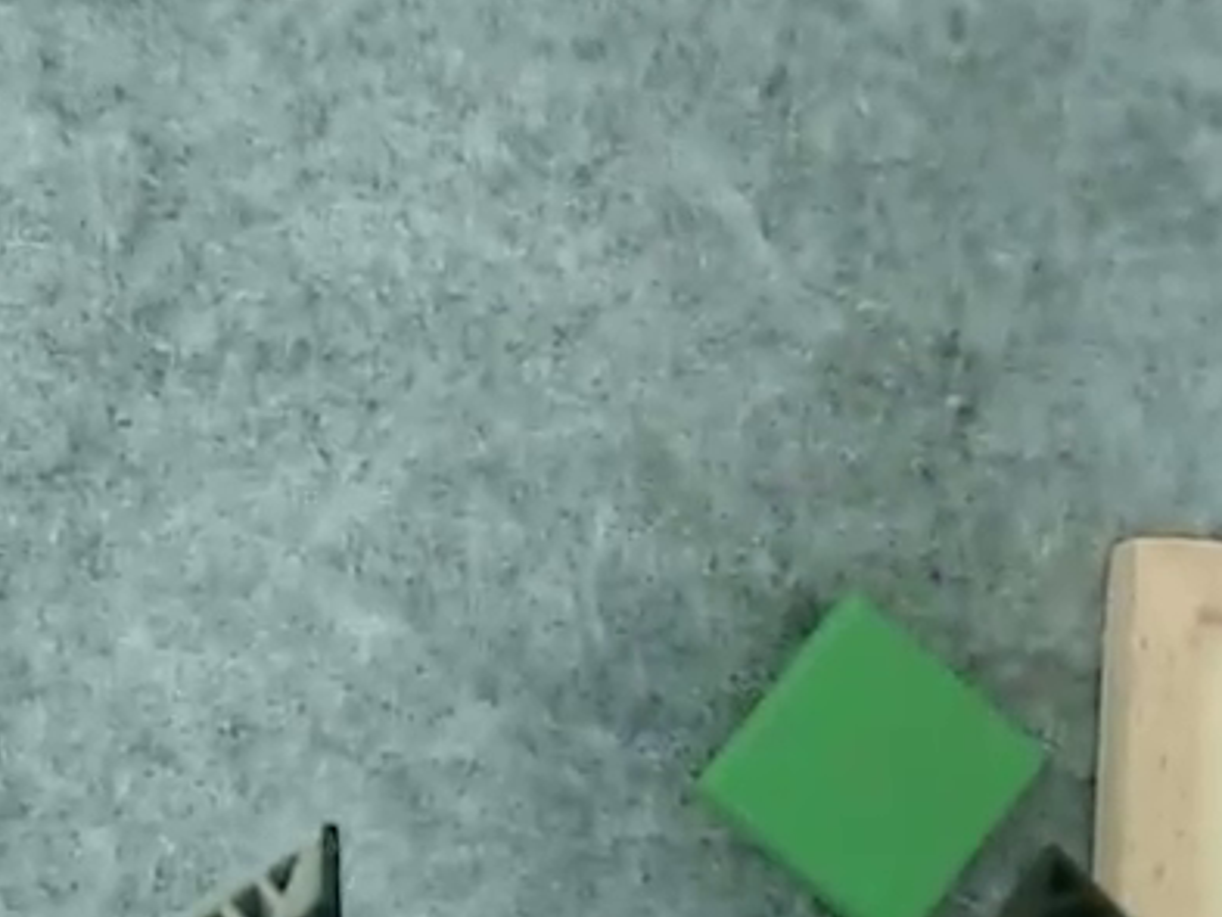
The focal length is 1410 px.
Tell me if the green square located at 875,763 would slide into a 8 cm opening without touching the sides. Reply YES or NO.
YES

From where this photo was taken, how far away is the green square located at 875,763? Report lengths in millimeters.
179

